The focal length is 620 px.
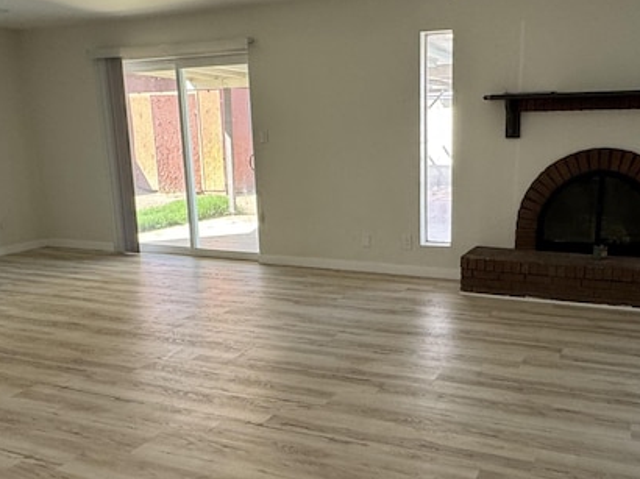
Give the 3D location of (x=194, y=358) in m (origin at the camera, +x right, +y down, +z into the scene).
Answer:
(-0.74, 0.71, 3.74)

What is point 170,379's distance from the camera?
11.2 feet

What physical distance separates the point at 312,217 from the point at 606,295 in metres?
2.81

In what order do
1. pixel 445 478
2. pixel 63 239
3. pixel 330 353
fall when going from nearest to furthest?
pixel 445 478, pixel 330 353, pixel 63 239

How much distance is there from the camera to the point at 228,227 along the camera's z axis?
6819 millimetres

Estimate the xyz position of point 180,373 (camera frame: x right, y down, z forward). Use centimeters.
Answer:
(-77, 75, 350)

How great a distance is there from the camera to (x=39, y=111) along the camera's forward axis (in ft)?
24.6

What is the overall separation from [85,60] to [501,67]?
451cm

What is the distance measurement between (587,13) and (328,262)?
10.1 ft

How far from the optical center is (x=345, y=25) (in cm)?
564

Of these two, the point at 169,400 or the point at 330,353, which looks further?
the point at 330,353

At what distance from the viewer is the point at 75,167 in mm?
7413

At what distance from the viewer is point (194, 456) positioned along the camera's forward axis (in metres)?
2.56

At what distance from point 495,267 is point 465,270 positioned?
9.8 inches

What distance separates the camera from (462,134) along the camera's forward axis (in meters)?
5.28

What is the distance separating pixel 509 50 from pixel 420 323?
2.39m

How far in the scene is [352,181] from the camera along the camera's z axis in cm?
584

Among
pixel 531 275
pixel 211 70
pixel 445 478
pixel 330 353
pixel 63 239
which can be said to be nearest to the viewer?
pixel 445 478

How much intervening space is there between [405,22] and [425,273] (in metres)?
2.18

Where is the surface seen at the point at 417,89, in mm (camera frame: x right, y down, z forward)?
(851, -1290, 5426)

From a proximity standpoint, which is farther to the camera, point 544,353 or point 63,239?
point 63,239

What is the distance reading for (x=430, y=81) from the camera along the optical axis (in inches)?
214

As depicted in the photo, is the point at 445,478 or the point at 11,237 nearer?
the point at 445,478
